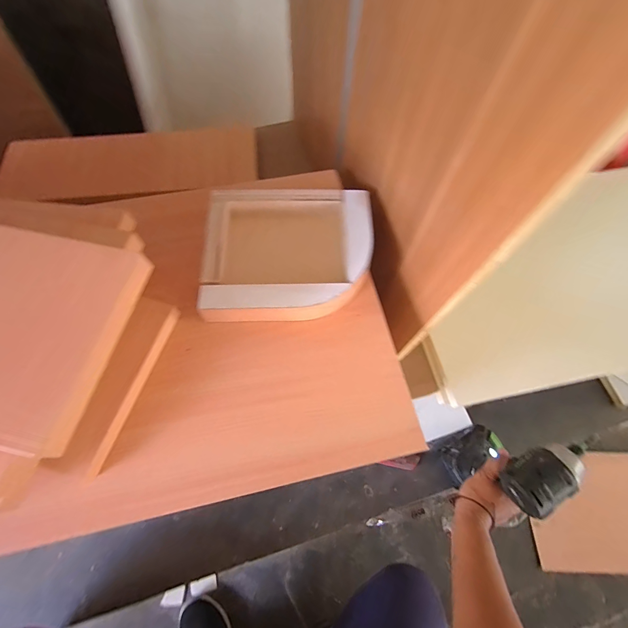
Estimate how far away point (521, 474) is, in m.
0.49
